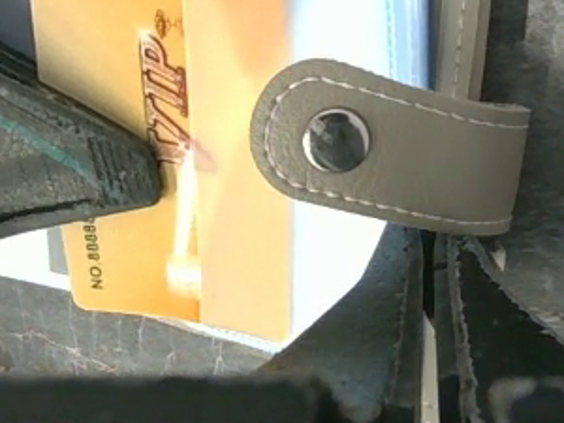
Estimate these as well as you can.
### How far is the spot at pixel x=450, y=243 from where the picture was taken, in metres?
I'd say 0.123 m.

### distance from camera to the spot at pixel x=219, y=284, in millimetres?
Roughly 178 mm from the viewpoint.

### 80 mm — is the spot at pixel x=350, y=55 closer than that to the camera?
No.

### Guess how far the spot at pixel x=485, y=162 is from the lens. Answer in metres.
0.119 m.

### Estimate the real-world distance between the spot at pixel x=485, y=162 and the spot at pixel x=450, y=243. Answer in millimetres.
14 mm or so.

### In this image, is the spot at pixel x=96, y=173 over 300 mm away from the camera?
No.

